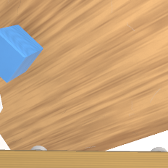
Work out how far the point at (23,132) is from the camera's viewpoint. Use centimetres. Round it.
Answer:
32 centimetres
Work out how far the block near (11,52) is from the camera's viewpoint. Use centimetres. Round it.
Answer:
23 centimetres
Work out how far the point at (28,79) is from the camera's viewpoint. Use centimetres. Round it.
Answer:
29 centimetres
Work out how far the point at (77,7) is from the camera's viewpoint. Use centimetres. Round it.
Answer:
23 centimetres
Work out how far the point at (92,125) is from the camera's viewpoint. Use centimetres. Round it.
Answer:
28 centimetres
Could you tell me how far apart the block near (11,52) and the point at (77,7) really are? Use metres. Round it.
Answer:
0.09 metres
